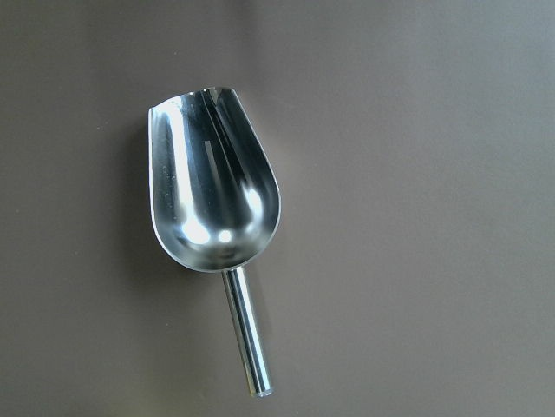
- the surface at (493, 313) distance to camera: 33.8 centimetres.
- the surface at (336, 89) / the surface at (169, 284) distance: 21.5 centimetres.
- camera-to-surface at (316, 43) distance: 32.5 centimetres.
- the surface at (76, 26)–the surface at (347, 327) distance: 33.6 centimetres.
